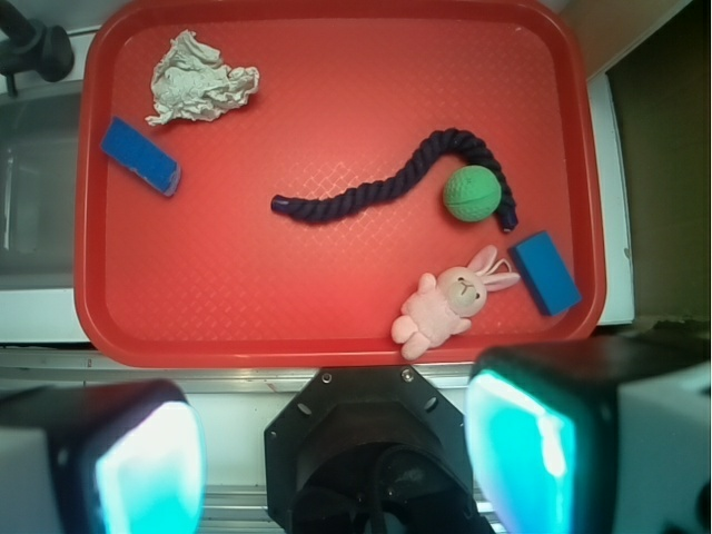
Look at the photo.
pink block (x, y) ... not in view
pink plush bunny pixel ... 451,302
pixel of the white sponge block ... not in frame
small bright-blue rectangular block pixel ... 545,272
depth of the red plastic tray at 334,334 ... 11.3 in
